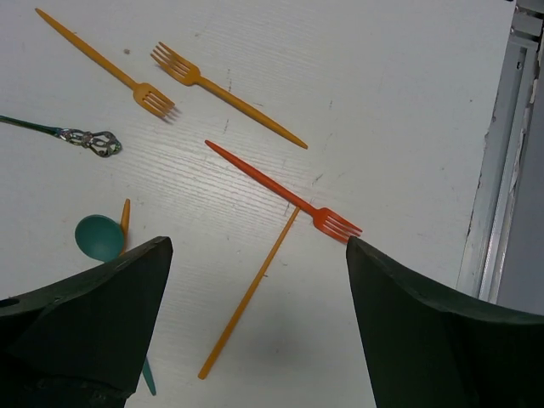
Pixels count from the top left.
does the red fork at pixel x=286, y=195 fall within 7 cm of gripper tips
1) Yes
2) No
2
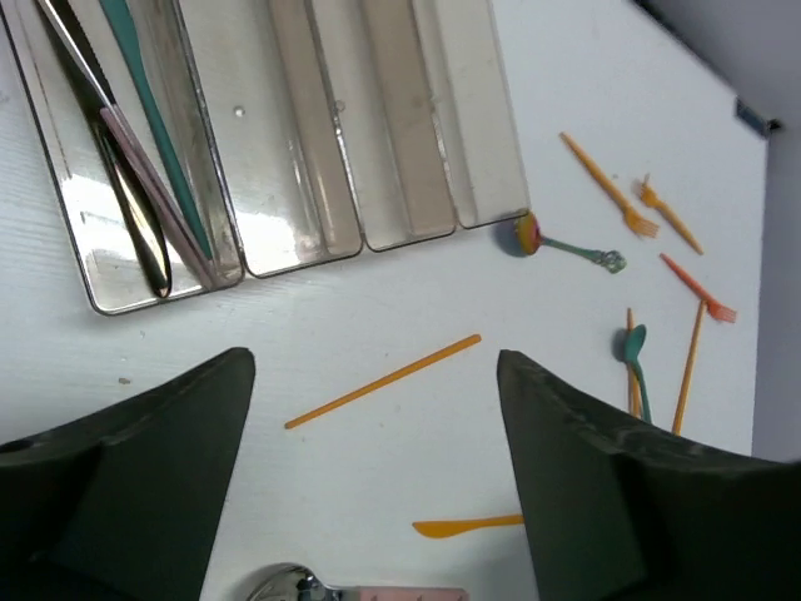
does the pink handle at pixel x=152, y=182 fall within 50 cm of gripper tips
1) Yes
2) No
1
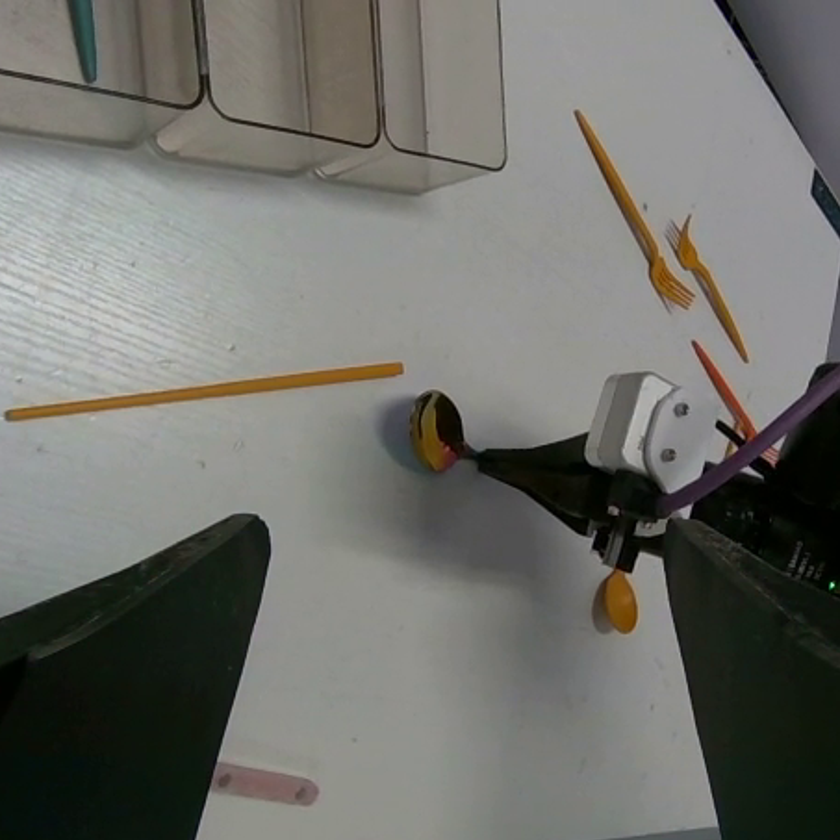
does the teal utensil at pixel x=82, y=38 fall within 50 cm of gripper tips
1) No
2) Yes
2
